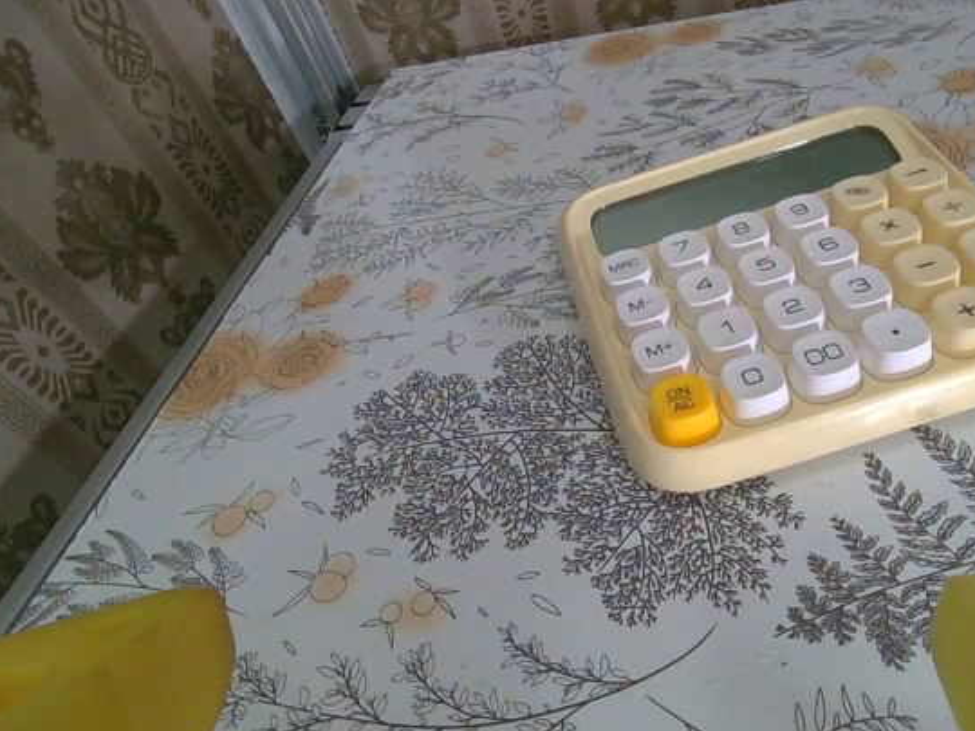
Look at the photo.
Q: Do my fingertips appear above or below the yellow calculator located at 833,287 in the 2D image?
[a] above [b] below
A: b
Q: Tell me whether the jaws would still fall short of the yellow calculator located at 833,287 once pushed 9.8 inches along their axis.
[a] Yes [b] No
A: b
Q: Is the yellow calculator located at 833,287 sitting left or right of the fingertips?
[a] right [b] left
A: a
